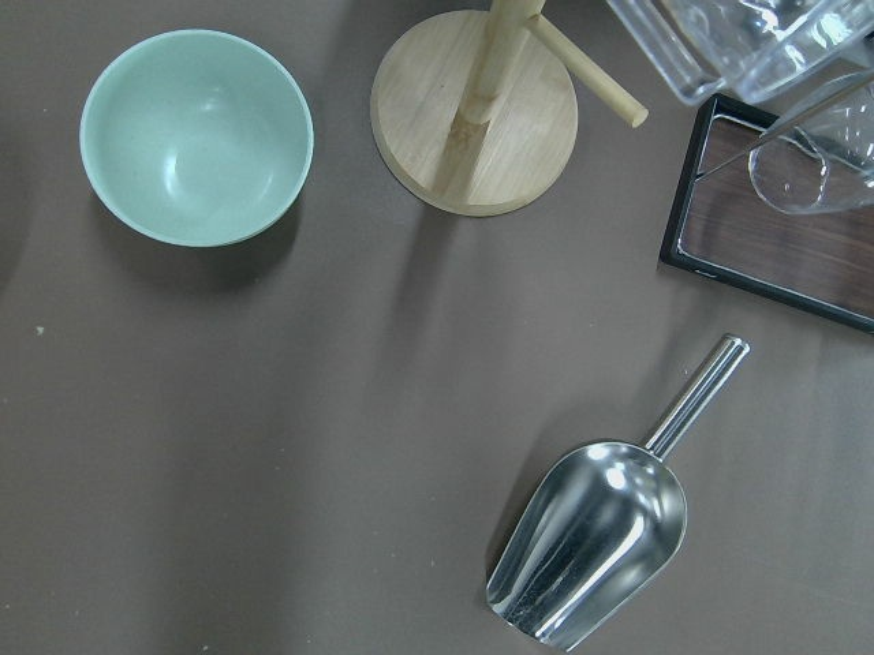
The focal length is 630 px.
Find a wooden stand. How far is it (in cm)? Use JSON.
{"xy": [473, 116], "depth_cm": 43.0}
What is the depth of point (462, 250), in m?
0.446
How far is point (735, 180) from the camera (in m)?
0.472
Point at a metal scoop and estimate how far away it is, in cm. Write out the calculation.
Location: (589, 541)
Endpoints: (587, 444), (683, 539)
Size in the image = sqrt((683 - 587)^2 + (539 - 444)^2) = 135 px
Actual size ≈ 8.8 cm
Depth = focal length * actual size / size in the image = 630 * 8.8 / 135 = 41.1 cm
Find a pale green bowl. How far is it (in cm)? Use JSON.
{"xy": [195, 137], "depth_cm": 42.5}
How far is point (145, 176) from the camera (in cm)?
40.8
